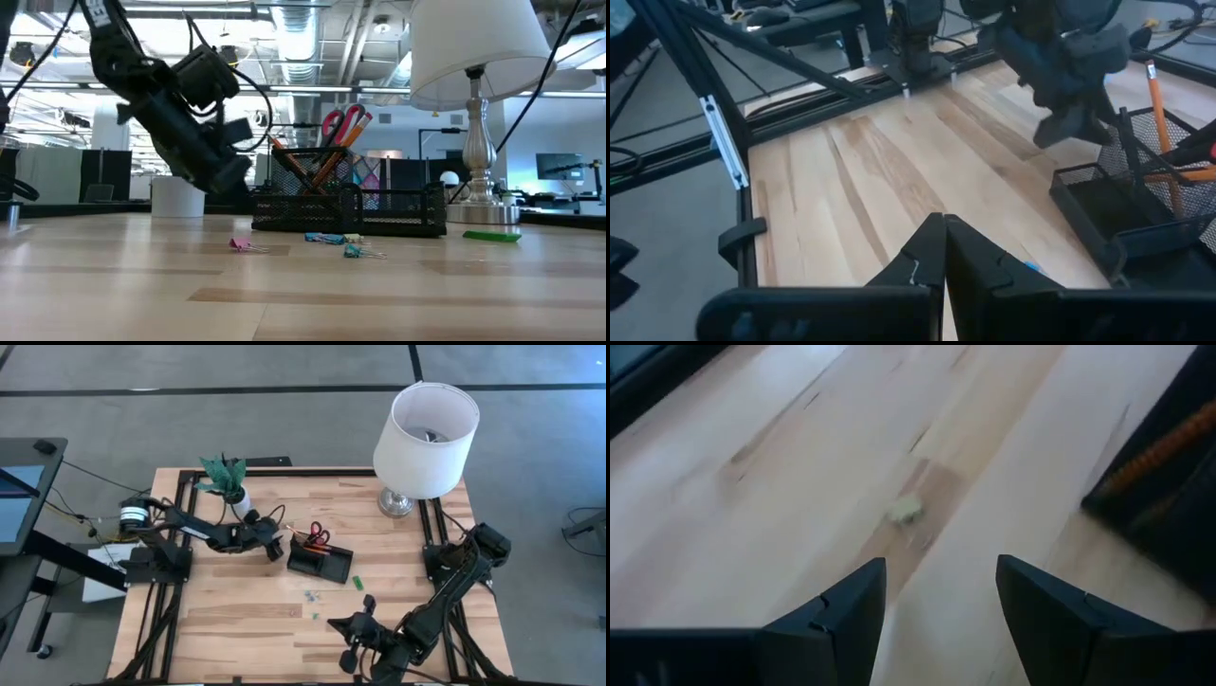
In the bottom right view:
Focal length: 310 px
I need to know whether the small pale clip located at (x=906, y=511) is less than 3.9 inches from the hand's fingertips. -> yes
